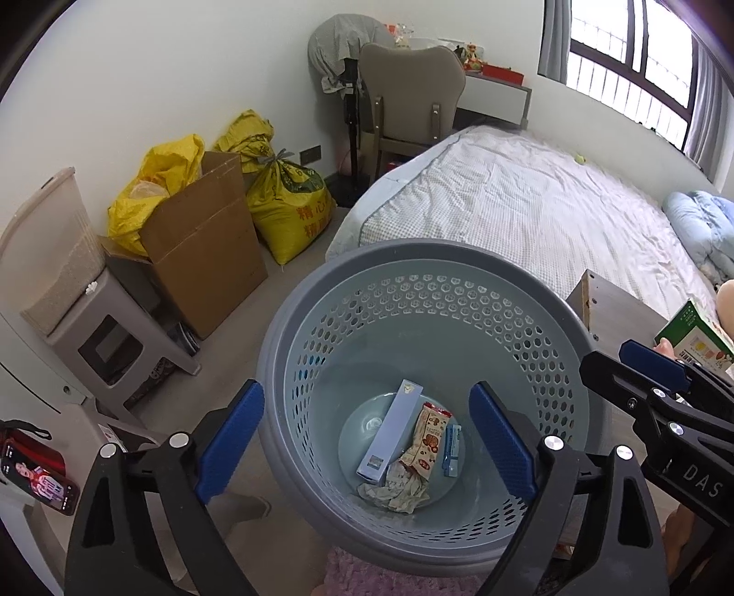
The distance between the lens and the red-and-cream snack wrapper at (429, 443) is thirty-five centimetres.
The estimated depth of the pale box at (390, 431) from the camera is thirty-four centimetres.
Between the point at (225, 138) and the grey perforated basket at (413, 257), the more distant from the lens is the point at (225, 138).
Of the point at (248, 156) and the point at (335, 377), the one sitting further away is the point at (248, 156).
The nearer to the camera, of the point at (147, 364) and the point at (314, 68), is the point at (147, 364).
Of the point at (486, 526) and the point at (356, 499), the one in front from the camera's view is the point at (486, 526).
